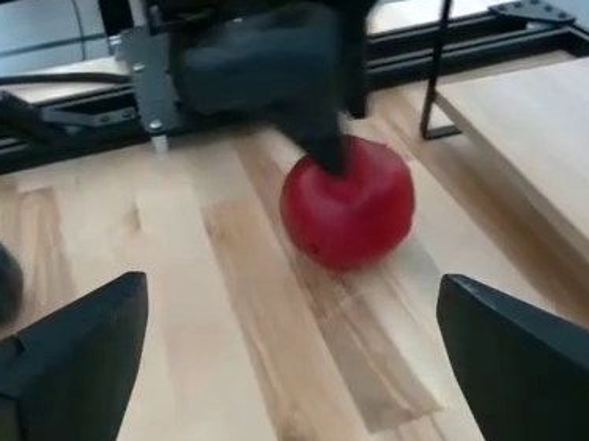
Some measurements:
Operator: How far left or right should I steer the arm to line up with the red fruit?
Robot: Measured sideways from the fingers, the position of the red fruit is 4.5 centimetres to the right.
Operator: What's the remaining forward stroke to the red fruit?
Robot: The fingertips would draw even with the red fruit after a forward move of 17.1 centimetres.
